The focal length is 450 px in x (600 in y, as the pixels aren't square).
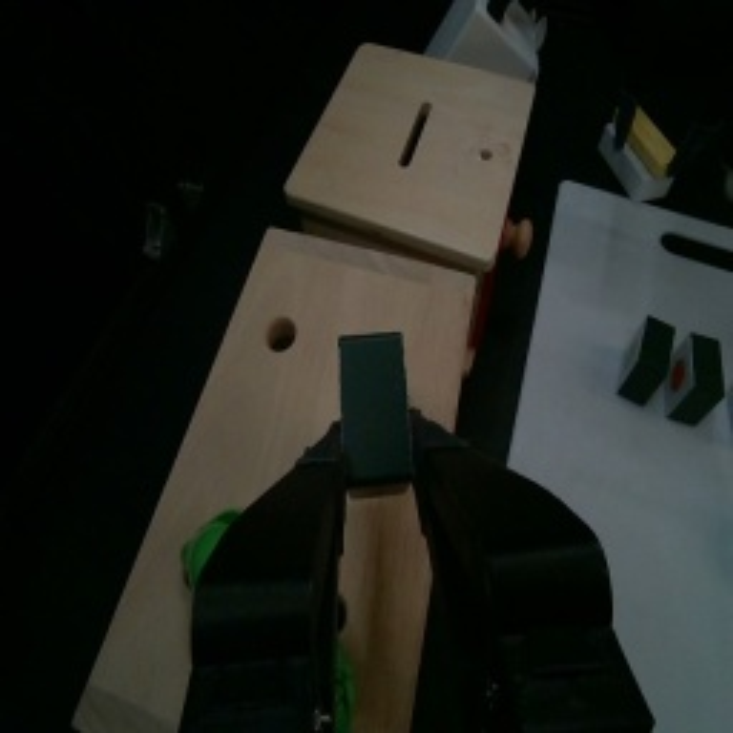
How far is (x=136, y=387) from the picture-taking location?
1.181ft

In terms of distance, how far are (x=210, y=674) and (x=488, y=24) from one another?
1.336 ft

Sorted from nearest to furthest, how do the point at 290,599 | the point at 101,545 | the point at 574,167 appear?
the point at 290,599, the point at 101,545, the point at 574,167

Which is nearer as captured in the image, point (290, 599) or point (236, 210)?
point (290, 599)

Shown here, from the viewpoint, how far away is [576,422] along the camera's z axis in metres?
0.332

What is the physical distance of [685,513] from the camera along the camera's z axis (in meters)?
0.302

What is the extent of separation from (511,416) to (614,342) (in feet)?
0.329

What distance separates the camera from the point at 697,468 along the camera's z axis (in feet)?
1.029

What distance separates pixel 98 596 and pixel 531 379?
0.330 metres

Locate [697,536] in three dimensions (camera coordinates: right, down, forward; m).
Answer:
(0.220, 0.084, 0.296)

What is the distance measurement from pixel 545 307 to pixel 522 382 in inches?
2.27

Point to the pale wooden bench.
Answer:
(302, 359)

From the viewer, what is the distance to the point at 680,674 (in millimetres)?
266

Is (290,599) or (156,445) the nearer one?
(290,599)

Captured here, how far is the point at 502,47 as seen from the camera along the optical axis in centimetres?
37.3

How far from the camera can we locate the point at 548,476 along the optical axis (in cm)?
31.8

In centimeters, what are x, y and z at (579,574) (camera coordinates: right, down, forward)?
(3.4, 2.5, 7.2)

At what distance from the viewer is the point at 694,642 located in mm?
272
